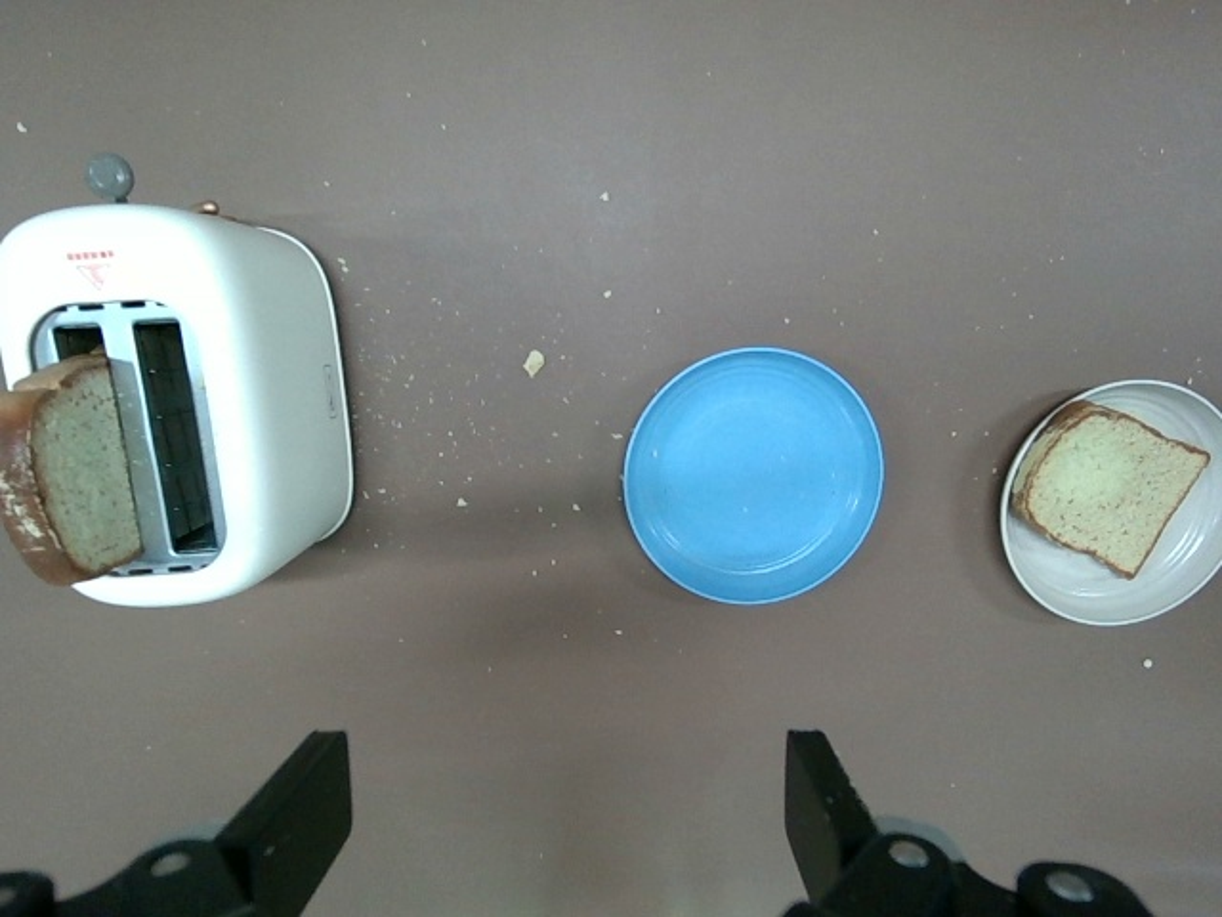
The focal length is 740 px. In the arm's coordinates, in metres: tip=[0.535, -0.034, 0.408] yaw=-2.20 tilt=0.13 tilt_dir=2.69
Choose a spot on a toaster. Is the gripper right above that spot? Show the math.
Toaster: at (210, 310)
Where the gripper would land: (590, 433)
Error right in the picture: about -0.199 m
Error up in the picture: about 0.099 m
Picture right, in the arm's axes = (cos(yaw), sin(yaw)) = (cos(-2.20), sin(-2.20)) = (-0.589, -0.808)
Picture up, in the arm's axes = (-sin(yaw), cos(yaw)) = (0.808, -0.589)
Move = error right * picture right + error up * picture up = -0.199 * (-0.589, -0.808) + 0.099 * (0.808, -0.589) = (0.197, 0.102) m
New position = tip + move = (0.535, -0.034) + (0.197, 0.102) = (0.732, 0.068) m
Distance to move = sqrt(0.197^2 + 0.102^2) = 0.222 m
Lined up (within 0.02 m)? 0.222 >= 0.02, so no
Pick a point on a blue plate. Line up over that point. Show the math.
Blue plate: at (753, 467)
Where the gripper would land: (590, 433)
Error right in the picture: about 0.126 m
Error up in the picture: about -0.031 m
Picture right, in the arm's axes = (cos(yaw), sin(yaw)) = (cos(-2.20), sin(-2.20)) = (-0.589, -0.808)
Picture up, in the arm's axes = (-sin(yaw), cos(yaw)) = (0.808, -0.589)
Move = error right * picture right + error up * picture up = 0.126 * (-0.589, -0.808) + (-0.031) * (0.808, -0.589) = (-0.099, -0.084) m
New position = tip + move = (0.535, -0.034) + (-0.099, -0.084) = (0.436, -0.118) m
Distance to move = sqrt((-0.099)^2 + (-0.084)^2) = 0.130 m
Lined up before the move (within 0.02 m)? 0.130 >= 0.02, so no
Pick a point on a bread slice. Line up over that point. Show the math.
Bread slice: at (65, 482)
Where the gripper would land: (590, 433)
Error right in the picture: about -0.250 m
Error up in the picture: about 0.019 m (as if seen from straight overhead; perspective puts the point's pixel below the landing spot)
Picture right, in the arm's axes = (cos(yaw), sin(yaw)) = (cos(-2.20), sin(-2.20)) = (-0.589, -0.808)
Picture up, in the arm's axes = (-sin(yaw), cos(yaw)) = (0.808, -0.589)
Move = error right * picture right + error up * picture up = -0.250 * (-0.589, -0.808) + 0.019 * (0.808, -0.589) = (0.163, 0.191) m
New position = tip + move = (0.535, -0.034) + (0.163, 0.191) = (0.698, 0.157) m
Distance to move = sqrt(0.163^2 + 0.191^2) = 0.251 m
Lined up before the move (within 0.02 m)? 0.251 >= 0.02, so no
